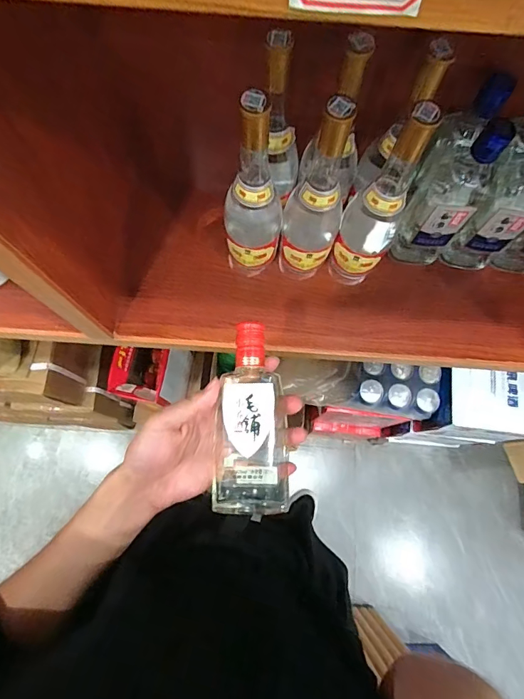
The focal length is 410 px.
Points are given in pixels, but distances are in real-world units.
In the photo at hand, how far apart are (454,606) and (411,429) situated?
2.594 ft

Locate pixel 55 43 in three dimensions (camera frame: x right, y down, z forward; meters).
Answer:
(-0.187, -0.277, 0.373)

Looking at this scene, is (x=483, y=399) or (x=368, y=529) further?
(x=368, y=529)

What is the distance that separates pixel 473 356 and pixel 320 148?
38.2cm

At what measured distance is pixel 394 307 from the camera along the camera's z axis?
609mm

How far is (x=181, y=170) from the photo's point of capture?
0.591m

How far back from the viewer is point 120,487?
1.200ft

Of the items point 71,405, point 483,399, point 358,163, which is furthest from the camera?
point 71,405

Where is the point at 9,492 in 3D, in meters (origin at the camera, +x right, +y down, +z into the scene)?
(-0.931, 0.526, 1.521)

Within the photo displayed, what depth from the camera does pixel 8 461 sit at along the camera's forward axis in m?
1.536

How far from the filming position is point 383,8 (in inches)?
5.40

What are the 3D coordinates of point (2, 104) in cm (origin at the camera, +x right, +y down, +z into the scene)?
(-20.4, -19.3, 32.5)

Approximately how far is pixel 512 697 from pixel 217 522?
162.5 cm

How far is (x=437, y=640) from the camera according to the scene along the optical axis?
140.1 cm

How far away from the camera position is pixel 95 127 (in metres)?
0.458

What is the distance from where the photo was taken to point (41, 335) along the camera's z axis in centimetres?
58.0

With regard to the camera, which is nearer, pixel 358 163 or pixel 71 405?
pixel 358 163

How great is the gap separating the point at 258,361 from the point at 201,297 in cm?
26.8

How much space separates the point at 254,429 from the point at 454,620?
1543mm

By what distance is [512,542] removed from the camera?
1.473m

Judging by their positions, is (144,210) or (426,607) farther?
(426,607)

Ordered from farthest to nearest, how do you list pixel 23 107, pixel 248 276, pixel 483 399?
pixel 483 399
pixel 248 276
pixel 23 107

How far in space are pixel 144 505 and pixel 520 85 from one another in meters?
0.567
